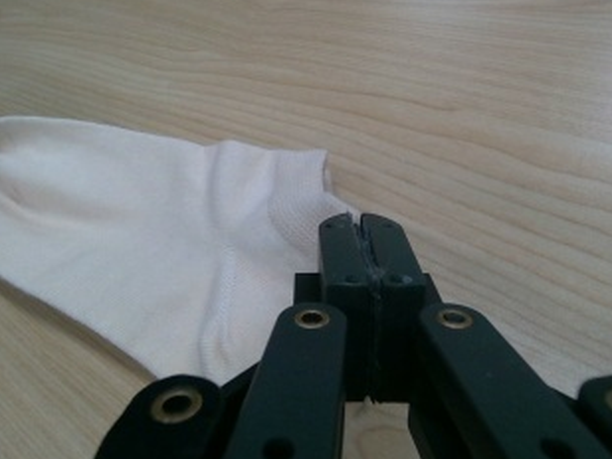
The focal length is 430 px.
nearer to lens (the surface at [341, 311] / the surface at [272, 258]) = The surface at [341, 311]
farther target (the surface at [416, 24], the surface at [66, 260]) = The surface at [416, 24]
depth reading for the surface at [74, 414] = 5.5 inches
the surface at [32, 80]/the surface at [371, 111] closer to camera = The surface at [371, 111]
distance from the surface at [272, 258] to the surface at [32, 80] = 9.7 inches
